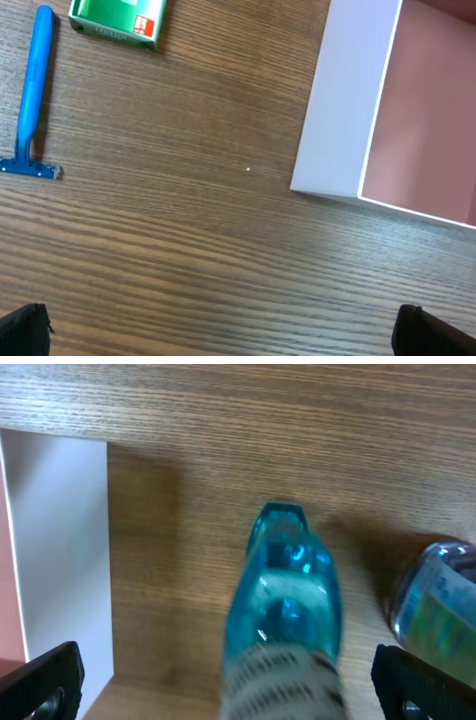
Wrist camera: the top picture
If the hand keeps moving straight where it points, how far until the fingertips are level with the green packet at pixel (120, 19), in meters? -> 0.188 m
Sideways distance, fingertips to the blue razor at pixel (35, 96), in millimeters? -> left: 123 mm
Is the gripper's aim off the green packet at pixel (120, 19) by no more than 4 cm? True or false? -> false
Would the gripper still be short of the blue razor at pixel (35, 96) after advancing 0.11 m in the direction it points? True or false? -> true
